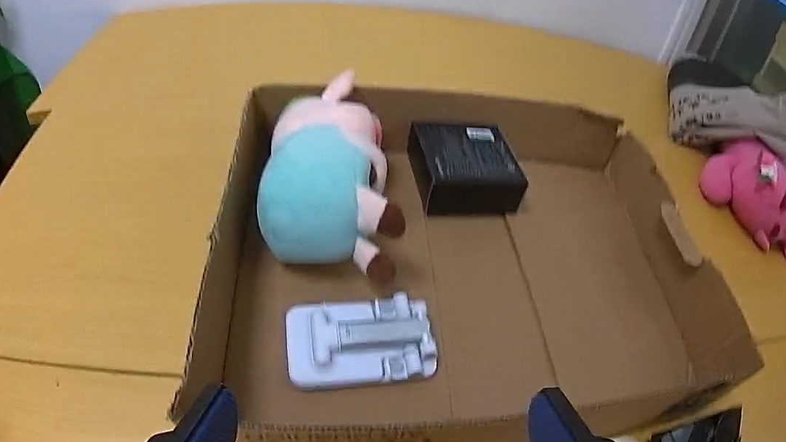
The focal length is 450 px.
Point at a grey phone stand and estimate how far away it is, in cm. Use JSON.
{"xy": [365, 353], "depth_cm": 31.5}
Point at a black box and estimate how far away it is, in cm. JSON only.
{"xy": [467, 168], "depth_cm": 40.9}
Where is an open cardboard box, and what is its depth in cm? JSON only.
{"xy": [422, 440], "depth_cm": 23.9}
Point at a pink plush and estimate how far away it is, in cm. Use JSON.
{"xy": [753, 192], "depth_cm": 47.2}
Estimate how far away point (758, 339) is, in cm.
38.8
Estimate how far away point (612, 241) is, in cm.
43.8
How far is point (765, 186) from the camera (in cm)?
45.1
